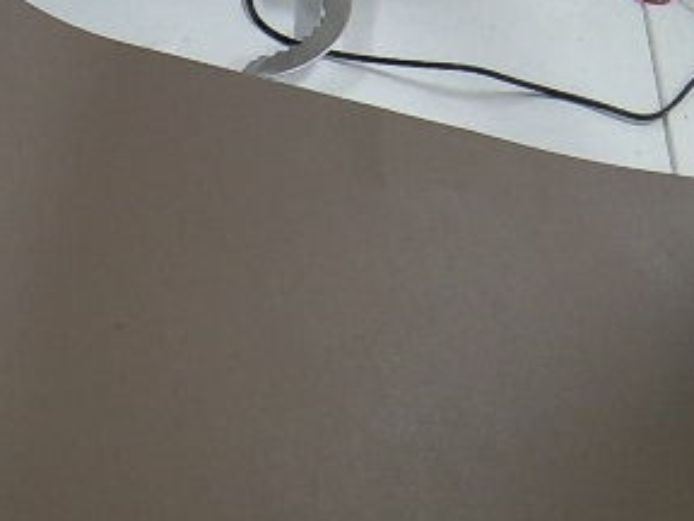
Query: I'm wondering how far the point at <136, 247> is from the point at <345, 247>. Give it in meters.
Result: Close to 0.070m.
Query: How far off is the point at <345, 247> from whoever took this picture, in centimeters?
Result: 36.9cm from the camera.
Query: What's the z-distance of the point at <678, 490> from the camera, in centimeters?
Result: Roughly 35.7cm.
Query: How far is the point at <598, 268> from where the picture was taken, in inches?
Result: Depth: 15.9in.
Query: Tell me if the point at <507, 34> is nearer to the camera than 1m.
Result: yes
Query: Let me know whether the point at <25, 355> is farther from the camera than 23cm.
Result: yes
